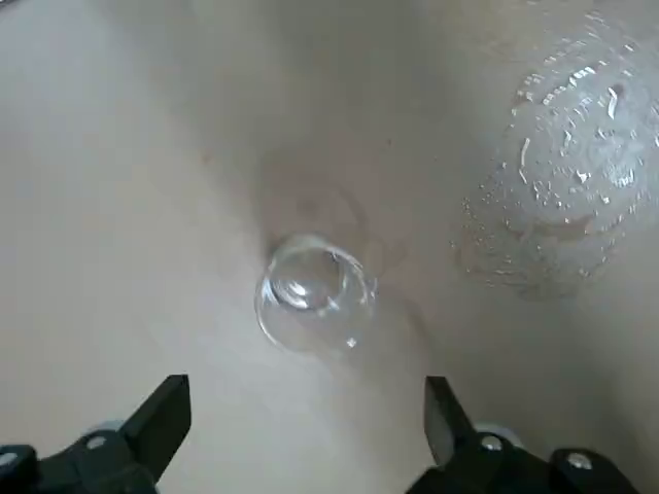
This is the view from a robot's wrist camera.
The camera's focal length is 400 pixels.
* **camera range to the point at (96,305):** 40.6 cm
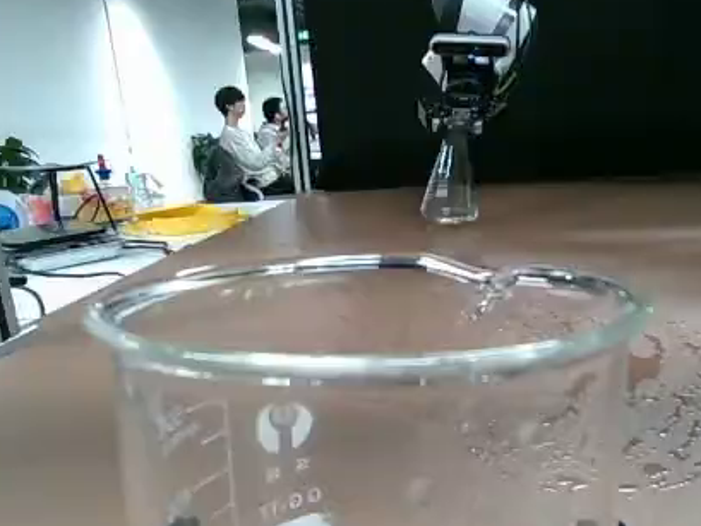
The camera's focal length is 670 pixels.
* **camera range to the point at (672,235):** 77.0 cm
